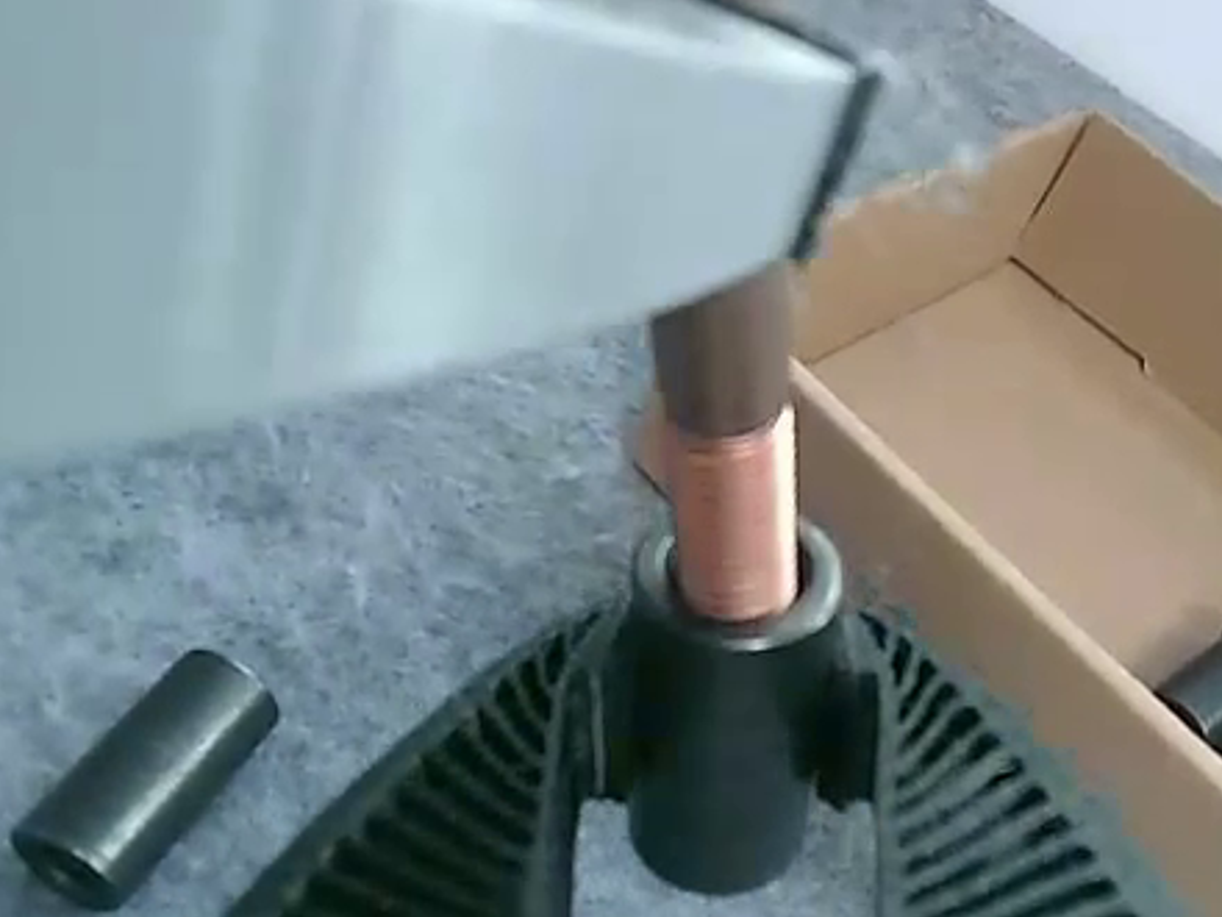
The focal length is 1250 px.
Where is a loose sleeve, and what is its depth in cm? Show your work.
Position in the image: (143, 776)
Endpoints: (103, 734), (193, 821)
Apparent span = √((193 − 103)² + (821 − 734)²) = 125 px
Actual span ≈ 1.8 cm
Depth = focal length × actual span ÷ apparent span = 1250 × 1.8 ÷ 125 = 18.0 cm
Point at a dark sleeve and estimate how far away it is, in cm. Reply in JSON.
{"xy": [715, 768], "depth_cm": 11.4}
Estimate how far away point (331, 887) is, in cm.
8.3
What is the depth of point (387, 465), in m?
0.244
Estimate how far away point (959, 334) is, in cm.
32.8
